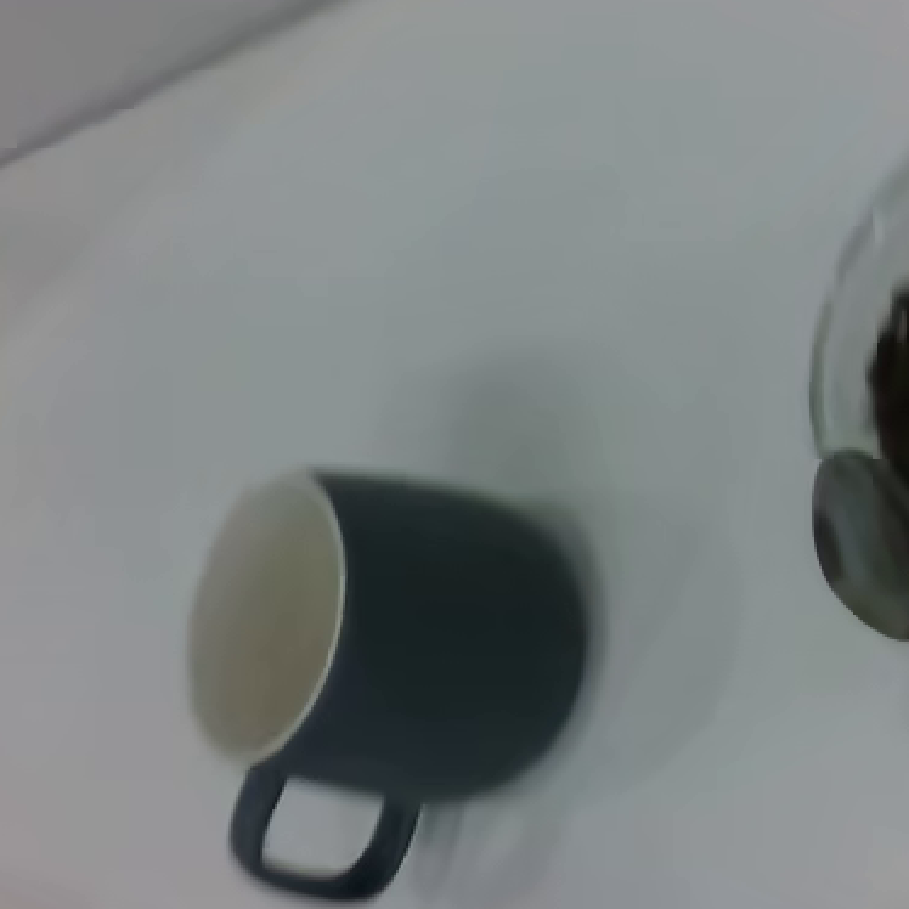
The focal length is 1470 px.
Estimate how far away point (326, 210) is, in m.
0.59
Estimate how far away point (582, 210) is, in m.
0.47
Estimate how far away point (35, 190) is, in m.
0.81
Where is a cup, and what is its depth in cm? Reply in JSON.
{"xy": [392, 630], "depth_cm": 38.2}
